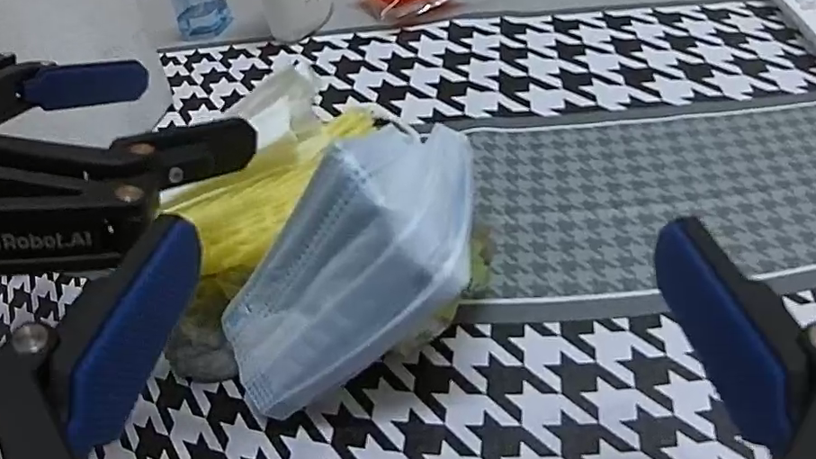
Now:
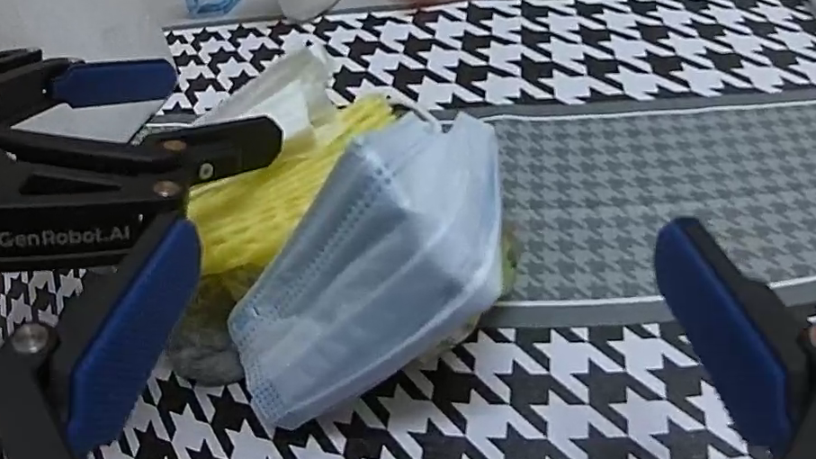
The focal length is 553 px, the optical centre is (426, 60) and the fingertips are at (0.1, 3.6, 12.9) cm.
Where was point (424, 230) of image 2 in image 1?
[396, 225]
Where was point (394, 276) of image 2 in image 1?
[371, 267]
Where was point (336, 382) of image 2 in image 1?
[321, 369]
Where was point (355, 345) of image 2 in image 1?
[339, 333]
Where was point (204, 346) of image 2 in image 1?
[200, 345]
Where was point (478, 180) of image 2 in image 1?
[449, 181]
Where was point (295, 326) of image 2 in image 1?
[284, 319]
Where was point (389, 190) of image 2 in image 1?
[365, 189]
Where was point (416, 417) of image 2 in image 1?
[399, 407]
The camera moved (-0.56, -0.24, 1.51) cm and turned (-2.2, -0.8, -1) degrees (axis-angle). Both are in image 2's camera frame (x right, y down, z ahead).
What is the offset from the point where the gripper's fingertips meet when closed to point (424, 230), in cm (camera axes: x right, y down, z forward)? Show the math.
Match in image 1: (396, 225)
Lens distortion: small
Without the rotation = (396, 225) rotated by (2.2, 0.8, 1) degrees = (401, 202)
Disparity in y = 202 - 230 = -28 px
Pixels from centre = 202 - 60 = 142 px
Depth = (focal length * move down - pixels from centre * move ahead) / disparity = (553 * (-0.24) - 142 * 1.51) / (-28) = (-132.72 - 214.42) / (-28) = -347.14 / (-28) = 12.4 cm
Right of the camera = (x - centre x) * depth / focal length = (424 - 426) * 12.4 / 553 = 0.0 cm
Down from the camera = (y - centre y) * depth / focal length = (230 - 60) * 12.4 / 553 = 3.8 cm
Offset = (right, down, depth) - fingertips = (0.0, 3.8, 12.4) - (0.1, 3.6, 12.9) = (-0.1, 0.2, -0.5) cm
Would closing now pinch that exact spot? yes
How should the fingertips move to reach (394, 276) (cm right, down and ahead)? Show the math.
Match in image 1: (371, 267)
Lens distortion: small
Without the rotation = (371, 267) rotated by (2.2, 0.8, 1) degrees = (376, 242)
Disparity in y = 242 - 276 = -34 px
Pixels from centre = 242 - 60 = 182 px
Depth = (focal length * move down - pixels from centre * move ahead) / disparity = (553 * (-0.24) - 182 * 1.51) / (-34) = (-132.72 - 274.82) / (-34) = -407.54 / (-34) = 12.0 cm
Right of the camera ≈ -0.7 cm
Down from the camera ≈ 5.0 cm
Offset = (right, down, depth) - fingertips = (-0.7, 5.0, 12.0) - (0.1, 3.6, 12.9) = (-0.8, 1.4, -0.9) cm
Would closing now pinch that exact spot? maybe
